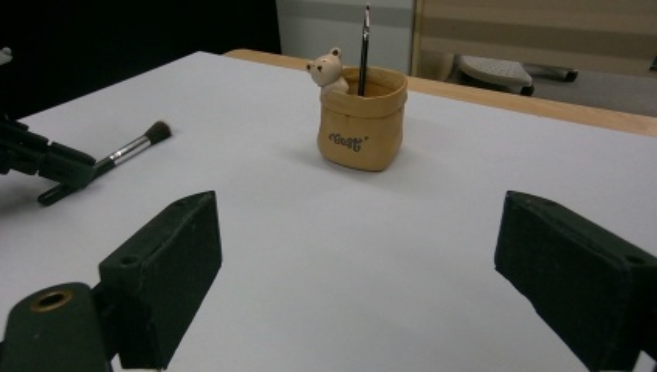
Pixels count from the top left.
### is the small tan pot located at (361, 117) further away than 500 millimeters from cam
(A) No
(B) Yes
(A) No

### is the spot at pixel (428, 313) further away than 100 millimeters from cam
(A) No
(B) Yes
(B) Yes

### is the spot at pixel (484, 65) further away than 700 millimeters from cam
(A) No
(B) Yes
(B) Yes

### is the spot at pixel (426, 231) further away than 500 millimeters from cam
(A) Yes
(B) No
(B) No

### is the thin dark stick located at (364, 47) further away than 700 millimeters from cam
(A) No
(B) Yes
(A) No

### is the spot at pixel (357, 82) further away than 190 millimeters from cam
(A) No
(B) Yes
(B) Yes

